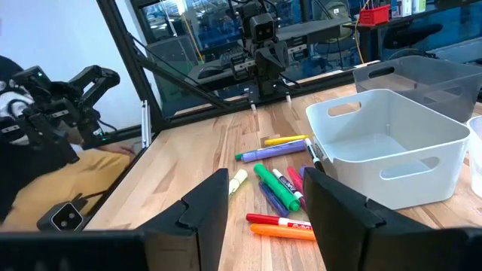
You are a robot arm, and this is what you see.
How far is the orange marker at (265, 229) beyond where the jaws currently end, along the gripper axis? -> 137 mm
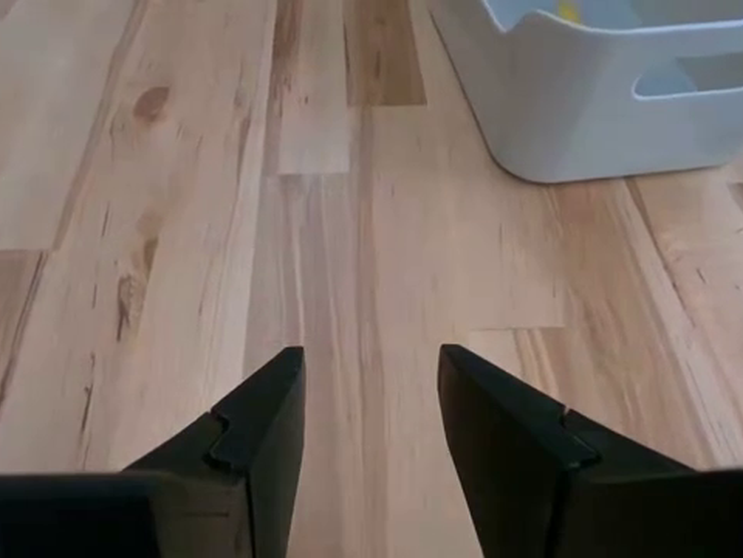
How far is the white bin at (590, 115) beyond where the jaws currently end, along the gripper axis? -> 114 mm
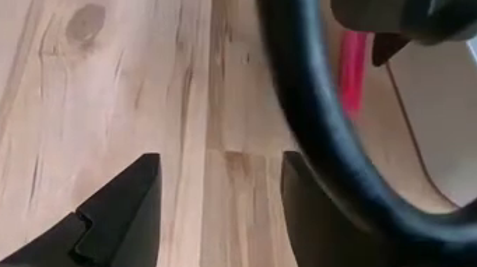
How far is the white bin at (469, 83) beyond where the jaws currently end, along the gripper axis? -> 93 mm
